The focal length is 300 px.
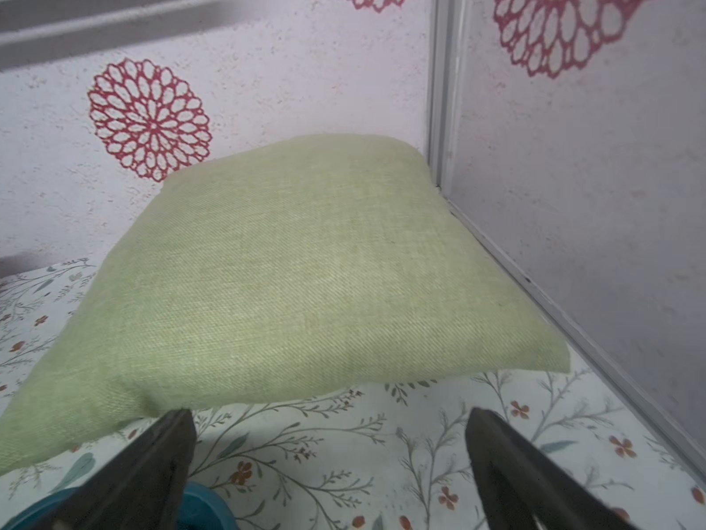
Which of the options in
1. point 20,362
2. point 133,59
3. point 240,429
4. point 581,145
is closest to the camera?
point 240,429

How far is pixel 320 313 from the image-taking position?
0.670 feet

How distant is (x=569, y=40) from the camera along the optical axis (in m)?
0.292

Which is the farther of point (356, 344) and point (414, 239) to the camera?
point (414, 239)

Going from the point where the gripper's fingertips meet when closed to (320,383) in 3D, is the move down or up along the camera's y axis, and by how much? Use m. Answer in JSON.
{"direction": "down", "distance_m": 0.029}

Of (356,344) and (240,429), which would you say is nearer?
(356,344)

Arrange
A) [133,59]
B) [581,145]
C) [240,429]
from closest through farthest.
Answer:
[240,429], [581,145], [133,59]

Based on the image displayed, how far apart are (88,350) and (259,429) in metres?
0.142

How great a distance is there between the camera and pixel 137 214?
504mm

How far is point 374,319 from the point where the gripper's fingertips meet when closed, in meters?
0.111

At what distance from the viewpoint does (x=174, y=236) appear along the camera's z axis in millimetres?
244

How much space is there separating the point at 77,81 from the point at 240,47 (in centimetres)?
23.4

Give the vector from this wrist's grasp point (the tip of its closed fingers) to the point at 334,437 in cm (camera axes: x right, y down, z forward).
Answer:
(-0.9, 8.2, 14.7)

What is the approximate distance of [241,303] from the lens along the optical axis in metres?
0.203

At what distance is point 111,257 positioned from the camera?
25.5cm

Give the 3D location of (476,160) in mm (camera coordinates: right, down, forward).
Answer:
(189, -152, 474)

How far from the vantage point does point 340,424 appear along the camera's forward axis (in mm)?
250

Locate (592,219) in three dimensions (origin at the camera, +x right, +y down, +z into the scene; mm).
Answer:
(235, -42, 312)

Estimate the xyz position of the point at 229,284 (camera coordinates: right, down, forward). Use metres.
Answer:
(-0.092, 0.013, 0.211)

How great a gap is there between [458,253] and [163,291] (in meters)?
0.222

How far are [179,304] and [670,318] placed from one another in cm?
38.7

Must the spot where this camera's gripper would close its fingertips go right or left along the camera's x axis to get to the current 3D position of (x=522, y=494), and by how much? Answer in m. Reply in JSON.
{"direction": "right", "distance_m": 0.049}

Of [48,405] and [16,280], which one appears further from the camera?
[16,280]

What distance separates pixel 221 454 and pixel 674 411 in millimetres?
385

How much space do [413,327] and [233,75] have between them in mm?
439

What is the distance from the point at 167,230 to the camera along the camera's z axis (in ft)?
0.825

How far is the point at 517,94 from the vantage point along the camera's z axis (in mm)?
367
